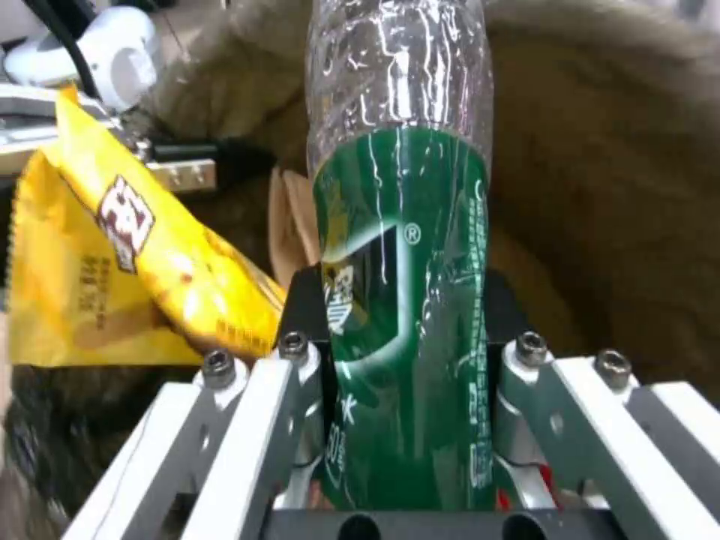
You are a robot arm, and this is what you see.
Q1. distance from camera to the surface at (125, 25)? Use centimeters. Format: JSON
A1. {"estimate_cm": 148}

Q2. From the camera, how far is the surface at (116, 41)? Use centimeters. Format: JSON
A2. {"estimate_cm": 143}

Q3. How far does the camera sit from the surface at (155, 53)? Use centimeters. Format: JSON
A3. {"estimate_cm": 158}

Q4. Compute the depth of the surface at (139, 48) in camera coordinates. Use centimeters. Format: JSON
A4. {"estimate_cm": 149}

